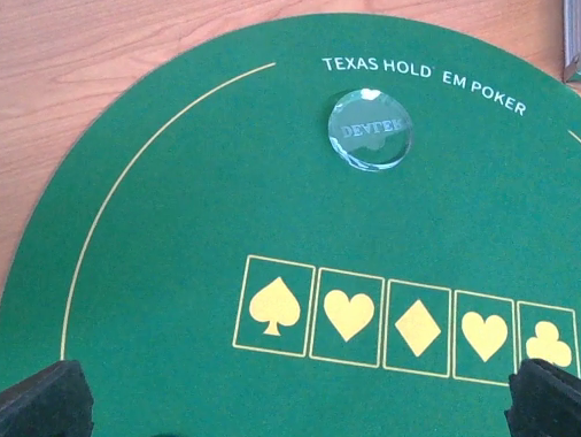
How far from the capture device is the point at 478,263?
0.987 ft

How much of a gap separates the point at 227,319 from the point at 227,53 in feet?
0.617

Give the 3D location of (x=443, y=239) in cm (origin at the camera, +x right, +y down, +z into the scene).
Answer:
(10.3, 1.4, 30.3)

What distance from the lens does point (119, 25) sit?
32.0cm

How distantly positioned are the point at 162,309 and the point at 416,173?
19.2 cm

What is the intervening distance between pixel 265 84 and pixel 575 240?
0.817ft

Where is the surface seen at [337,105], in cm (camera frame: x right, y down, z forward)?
(3.3, -7.9, 31.6)

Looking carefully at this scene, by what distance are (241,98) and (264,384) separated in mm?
189

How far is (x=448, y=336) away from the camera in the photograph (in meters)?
0.281

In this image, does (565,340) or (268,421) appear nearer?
(268,421)

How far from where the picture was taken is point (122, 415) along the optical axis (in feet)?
0.777

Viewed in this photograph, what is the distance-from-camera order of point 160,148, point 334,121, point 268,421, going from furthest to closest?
1. point 334,121
2. point 160,148
3. point 268,421

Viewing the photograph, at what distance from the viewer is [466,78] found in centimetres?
35.4

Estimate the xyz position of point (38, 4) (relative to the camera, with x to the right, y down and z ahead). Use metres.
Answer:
(-0.177, -0.151, 0.315)

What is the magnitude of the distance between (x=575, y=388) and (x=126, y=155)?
26.9 cm

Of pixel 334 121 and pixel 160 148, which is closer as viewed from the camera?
pixel 160 148

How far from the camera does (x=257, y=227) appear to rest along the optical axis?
0.284m

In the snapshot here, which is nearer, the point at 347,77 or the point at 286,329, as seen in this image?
the point at 286,329

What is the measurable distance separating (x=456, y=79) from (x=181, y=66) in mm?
209

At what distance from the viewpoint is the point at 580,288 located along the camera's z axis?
12.12 inches

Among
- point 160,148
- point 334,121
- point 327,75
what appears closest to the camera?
point 160,148

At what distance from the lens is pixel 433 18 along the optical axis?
372 millimetres

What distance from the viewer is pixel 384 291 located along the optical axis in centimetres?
28.4
